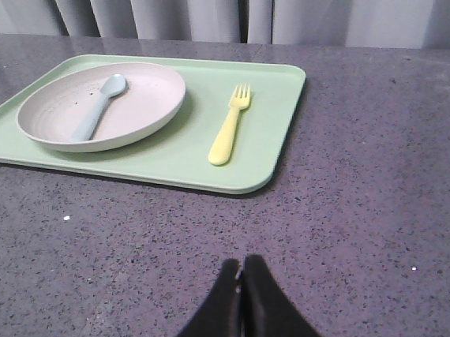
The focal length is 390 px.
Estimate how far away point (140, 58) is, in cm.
59.8
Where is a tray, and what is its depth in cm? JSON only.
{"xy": [170, 157], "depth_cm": 41.2}
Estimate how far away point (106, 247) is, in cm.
32.5
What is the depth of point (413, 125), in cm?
43.2
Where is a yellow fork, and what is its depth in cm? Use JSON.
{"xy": [219, 154], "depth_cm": 39.9}
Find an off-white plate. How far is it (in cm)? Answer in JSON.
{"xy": [49, 116], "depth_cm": 48.0}
